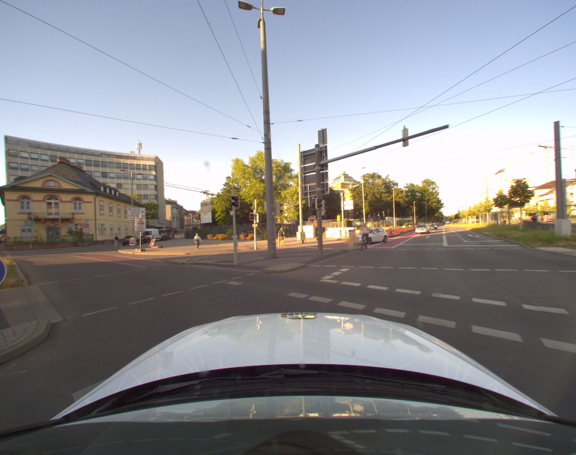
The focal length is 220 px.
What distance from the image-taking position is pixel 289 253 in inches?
604

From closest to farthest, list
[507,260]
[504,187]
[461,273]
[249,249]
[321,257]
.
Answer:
1. [461,273]
2. [507,260]
3. [321,257]
4. [249,249]
5. [504,187]

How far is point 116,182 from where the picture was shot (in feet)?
238

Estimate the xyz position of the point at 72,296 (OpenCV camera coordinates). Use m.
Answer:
(-5.51, 1.76, 6.00)

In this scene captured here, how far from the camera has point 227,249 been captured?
2278 cm

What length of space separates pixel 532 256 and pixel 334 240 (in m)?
18.3

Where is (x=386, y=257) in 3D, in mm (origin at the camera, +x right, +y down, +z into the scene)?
(4649, 1405, 10429)

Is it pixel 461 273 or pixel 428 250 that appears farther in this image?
pixel 428 250

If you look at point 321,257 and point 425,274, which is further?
point 321,257

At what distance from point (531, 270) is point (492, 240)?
1278 cm

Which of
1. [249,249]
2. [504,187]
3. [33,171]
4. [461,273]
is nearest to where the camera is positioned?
[461,273]

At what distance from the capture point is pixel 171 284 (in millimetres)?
6965

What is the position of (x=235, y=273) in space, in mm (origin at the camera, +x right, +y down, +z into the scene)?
(-1901, 1671, 8313)

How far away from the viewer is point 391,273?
6.94 m

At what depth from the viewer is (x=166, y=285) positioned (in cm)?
686

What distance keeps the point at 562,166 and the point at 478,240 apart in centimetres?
764

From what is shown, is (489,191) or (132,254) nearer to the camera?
(132,254)

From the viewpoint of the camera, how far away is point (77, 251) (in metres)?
28.7

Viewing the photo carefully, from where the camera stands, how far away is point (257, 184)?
5285cm

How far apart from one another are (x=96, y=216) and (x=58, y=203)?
4.92 meters

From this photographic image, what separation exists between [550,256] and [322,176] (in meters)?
10.2

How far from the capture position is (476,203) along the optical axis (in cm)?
5465

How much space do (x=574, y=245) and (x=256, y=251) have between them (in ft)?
61.2
